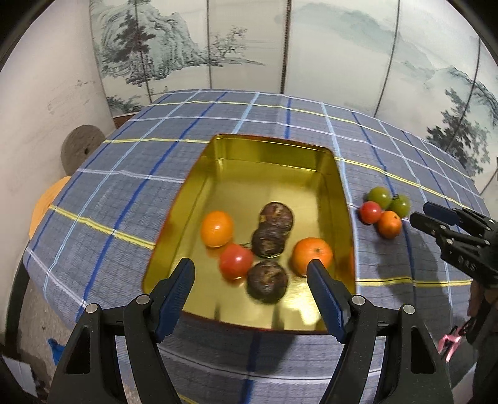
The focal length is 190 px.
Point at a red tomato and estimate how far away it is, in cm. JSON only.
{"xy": [236, 260], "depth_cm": 16.9}
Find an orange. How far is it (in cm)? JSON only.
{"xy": [217, 227], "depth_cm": 18.7}
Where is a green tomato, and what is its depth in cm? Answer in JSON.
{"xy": [379, 195], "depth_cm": 22.4}
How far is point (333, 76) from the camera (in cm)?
66.3
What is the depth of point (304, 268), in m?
0.169
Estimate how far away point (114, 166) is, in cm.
30.0
